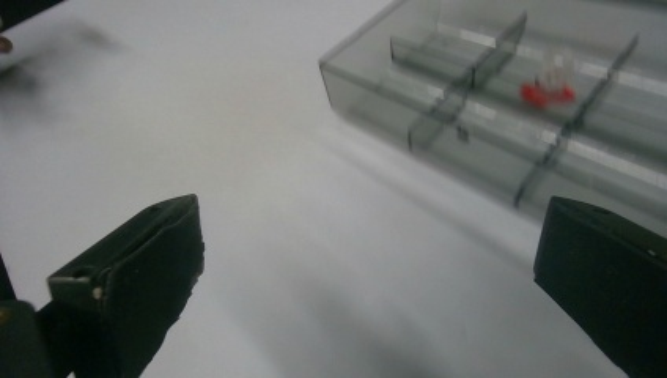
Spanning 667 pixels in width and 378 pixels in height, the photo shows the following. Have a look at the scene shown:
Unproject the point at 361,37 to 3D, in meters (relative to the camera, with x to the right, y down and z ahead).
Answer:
(0.017, -0.091, 0.203)

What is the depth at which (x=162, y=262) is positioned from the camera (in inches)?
2.76

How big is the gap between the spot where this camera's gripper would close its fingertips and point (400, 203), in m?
0.07

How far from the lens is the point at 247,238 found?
189 millimetres

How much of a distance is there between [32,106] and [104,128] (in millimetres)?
110

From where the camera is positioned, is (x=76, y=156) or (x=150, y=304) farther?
(x=76, y=156)

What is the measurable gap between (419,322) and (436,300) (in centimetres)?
1.3

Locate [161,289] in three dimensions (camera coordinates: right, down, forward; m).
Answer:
(-0.035, 0.020, 0.070)

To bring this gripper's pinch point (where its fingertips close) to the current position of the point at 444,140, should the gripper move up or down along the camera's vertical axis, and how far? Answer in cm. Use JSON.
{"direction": "up", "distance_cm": 3.1}

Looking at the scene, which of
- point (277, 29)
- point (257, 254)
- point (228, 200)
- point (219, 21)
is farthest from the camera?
point (219, 21)

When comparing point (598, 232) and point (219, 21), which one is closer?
point (598, 232)

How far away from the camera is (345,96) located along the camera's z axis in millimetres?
195

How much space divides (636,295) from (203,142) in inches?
9.38

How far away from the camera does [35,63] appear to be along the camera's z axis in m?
0.37

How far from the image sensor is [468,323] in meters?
0.14

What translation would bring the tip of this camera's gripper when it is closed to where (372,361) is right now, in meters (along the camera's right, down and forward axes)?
(0.008, 0.063, 0.029)

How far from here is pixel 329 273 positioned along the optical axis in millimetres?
167

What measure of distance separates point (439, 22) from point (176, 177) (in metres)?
0.22

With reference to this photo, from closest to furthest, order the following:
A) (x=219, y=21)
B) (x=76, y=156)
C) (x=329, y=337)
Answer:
1. (x=329, y=337)
2. (x=76, y=156)
3. (x=219, y=21)

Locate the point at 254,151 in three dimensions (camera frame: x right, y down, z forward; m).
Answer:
(-0.052, -0.025, 0.226)

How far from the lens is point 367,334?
148mm

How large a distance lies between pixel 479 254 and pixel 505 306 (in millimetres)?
25

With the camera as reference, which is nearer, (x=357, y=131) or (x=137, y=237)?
(x=137, y=237)

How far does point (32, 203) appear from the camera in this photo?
242mm

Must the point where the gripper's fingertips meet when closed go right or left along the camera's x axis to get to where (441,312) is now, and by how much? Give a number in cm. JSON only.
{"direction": "right", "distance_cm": 3.8}

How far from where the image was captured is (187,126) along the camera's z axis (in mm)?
256

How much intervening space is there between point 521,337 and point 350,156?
125 millimetres
